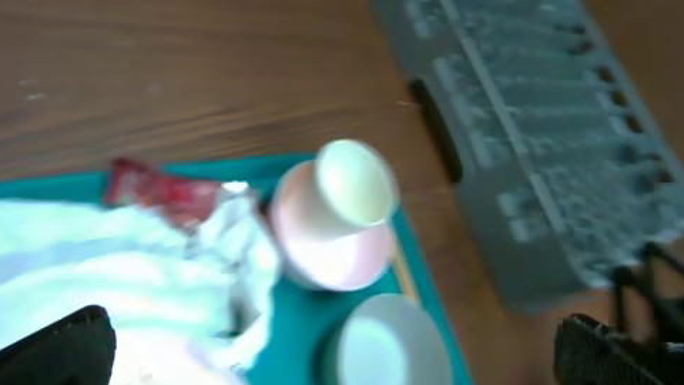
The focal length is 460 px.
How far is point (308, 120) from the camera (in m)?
0.508
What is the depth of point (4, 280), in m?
0.281
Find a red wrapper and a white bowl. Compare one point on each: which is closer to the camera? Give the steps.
Red wrapper: at (140, 186), depth ≈ 33.9 cm
White bowl: at (386, 367), depth ≈ 42.5 cm
Depths: 33.9 < 42.5
Closer: red wrapper
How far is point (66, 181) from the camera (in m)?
0.323
